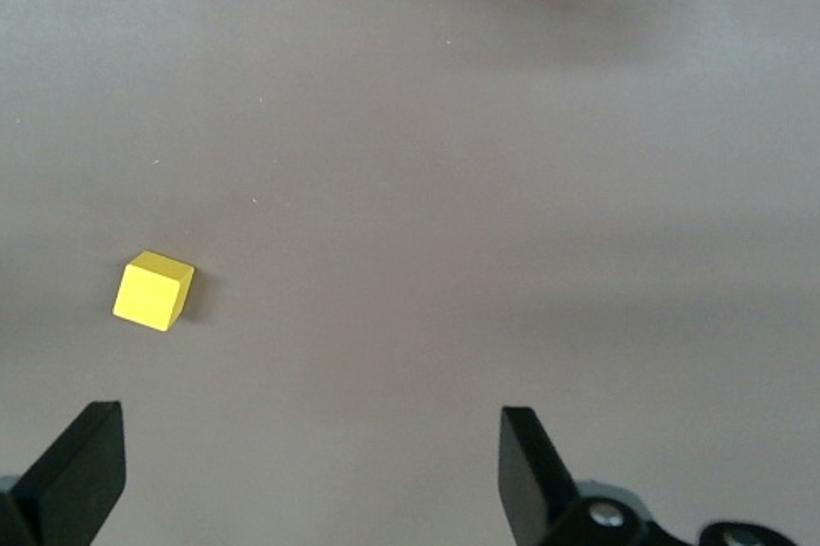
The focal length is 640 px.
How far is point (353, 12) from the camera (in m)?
0.560
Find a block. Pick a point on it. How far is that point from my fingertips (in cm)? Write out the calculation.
Where the fingertips would meet: pixel (318, 422), depth ~ 16.4 cm
Block: pixel (153, 290), depth ~ 55.4 cm
Ahead = object depth - fingertip depth = 55.4 - 16.4 = 39.0 cm
Right of the fingertips ~ -16.8 cm
Down from the fingertips ~ 2.8 cm
Straight-line distance = sqrt(ahead**2 + right**2 + down**2) = sqrt(39.0**2 + (-16.8)**2 + 2.8**2) = 42.6 cm
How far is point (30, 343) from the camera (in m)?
0.617
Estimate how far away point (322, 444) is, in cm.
63.1
